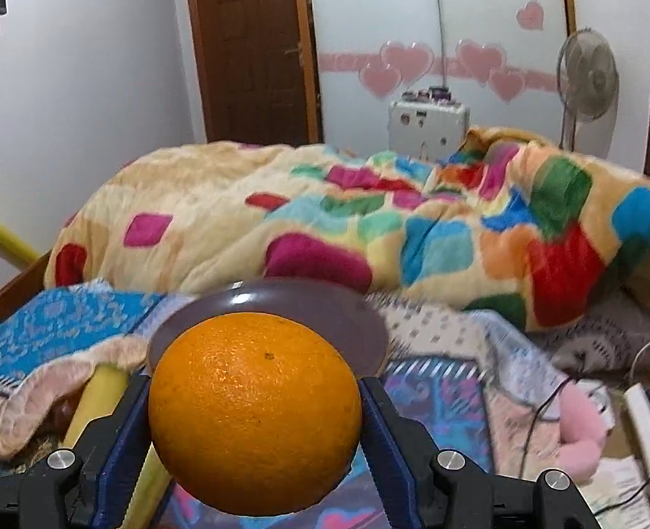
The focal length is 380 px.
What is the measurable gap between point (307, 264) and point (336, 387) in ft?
1.391

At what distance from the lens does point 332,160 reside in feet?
3.477

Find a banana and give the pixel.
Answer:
[101, 394]

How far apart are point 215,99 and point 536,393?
280.9cm

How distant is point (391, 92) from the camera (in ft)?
6.305

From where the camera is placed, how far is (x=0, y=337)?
1.054 feet

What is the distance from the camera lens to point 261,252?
0.549m

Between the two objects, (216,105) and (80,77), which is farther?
(216,105)

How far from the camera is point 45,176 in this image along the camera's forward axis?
4.284 ft

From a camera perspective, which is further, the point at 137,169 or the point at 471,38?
the point at 471,38

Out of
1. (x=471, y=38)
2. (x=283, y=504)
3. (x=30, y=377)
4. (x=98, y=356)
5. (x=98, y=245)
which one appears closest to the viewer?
(x=283, y=504)

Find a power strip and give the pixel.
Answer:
(649,431)

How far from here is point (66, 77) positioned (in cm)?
135.2

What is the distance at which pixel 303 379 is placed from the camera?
0.311 feet

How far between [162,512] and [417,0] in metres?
2.223

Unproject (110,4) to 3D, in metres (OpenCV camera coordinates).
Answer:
(-1.107, -1.514, 1.563)

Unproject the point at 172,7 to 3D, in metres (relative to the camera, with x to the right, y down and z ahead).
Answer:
(-1.010, -1.930, 2.224)

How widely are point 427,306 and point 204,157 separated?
2.502ft

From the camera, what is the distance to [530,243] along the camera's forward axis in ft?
1.832
